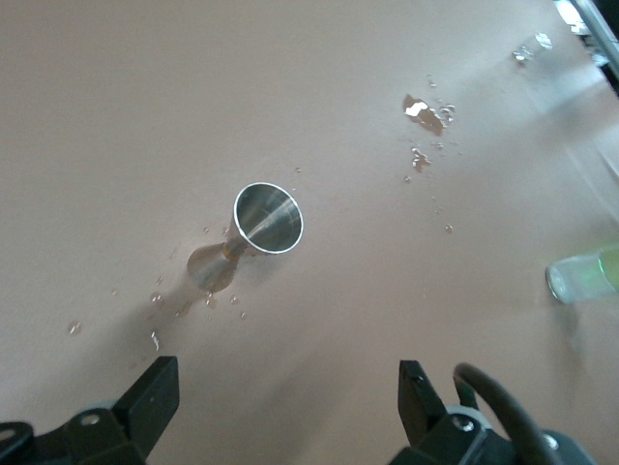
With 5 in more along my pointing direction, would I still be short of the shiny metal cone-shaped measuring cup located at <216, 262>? yes
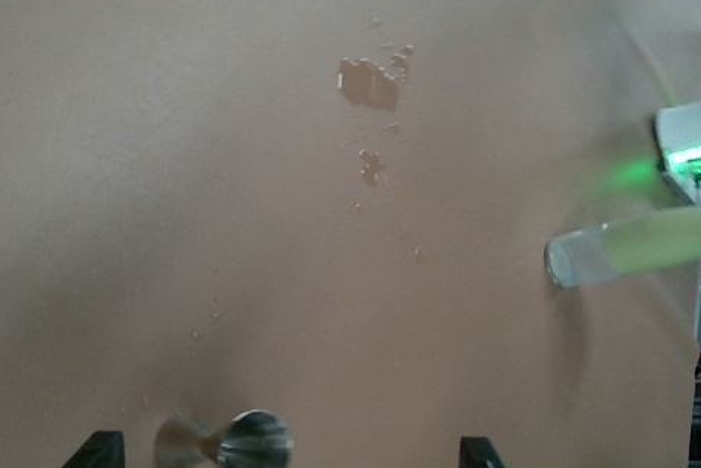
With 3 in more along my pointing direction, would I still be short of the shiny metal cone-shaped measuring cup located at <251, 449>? yes
